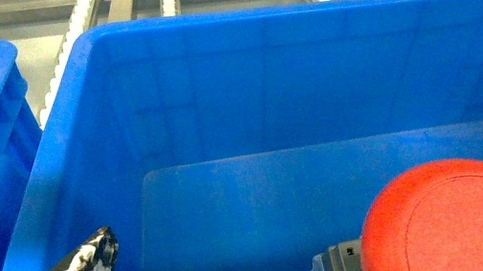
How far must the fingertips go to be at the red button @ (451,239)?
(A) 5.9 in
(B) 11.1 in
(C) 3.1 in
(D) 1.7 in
(D) 1.7 in
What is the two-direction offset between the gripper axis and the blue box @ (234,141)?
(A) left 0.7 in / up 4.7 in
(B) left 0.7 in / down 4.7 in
(B) left 0.7 in / down 4.7 in
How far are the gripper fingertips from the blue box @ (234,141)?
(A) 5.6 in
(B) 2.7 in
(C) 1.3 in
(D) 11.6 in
(D) 11.6 in
